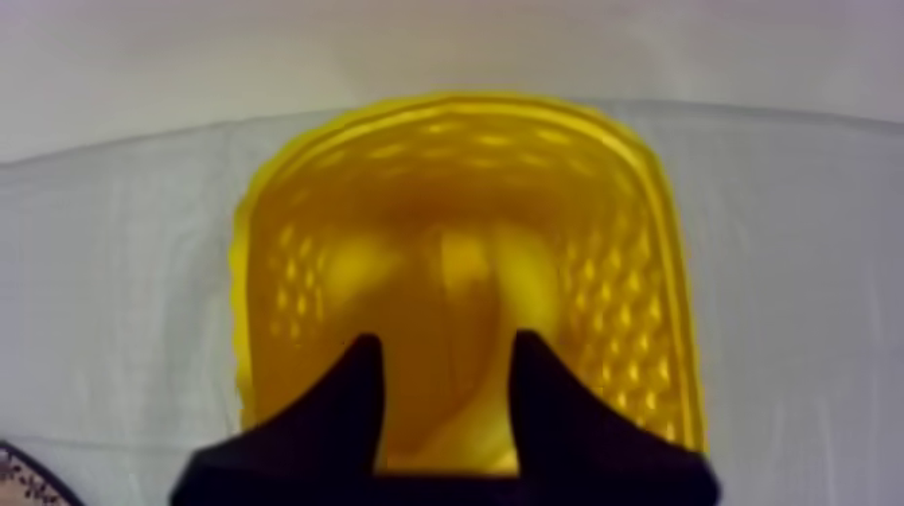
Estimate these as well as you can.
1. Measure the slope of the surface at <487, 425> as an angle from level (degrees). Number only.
4
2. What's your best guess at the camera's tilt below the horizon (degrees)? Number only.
79
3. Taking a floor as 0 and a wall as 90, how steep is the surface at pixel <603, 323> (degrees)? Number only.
76
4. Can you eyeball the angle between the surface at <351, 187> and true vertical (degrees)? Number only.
13
